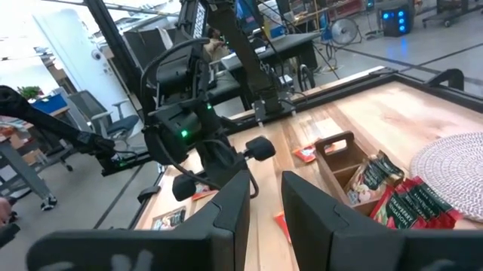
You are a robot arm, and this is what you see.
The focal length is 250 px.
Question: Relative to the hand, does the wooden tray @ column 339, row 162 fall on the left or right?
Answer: Right

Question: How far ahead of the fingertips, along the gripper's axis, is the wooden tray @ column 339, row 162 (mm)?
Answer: 305 millimetres

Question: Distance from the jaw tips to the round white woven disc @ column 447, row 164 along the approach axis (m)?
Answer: 0.23 metres

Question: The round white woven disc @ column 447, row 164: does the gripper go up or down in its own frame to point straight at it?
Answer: Down

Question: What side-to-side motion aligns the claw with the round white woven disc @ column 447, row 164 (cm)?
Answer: 30 centimetres right

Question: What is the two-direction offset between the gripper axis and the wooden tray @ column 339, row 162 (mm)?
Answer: 167 millimetres right, then 144 millimetres down

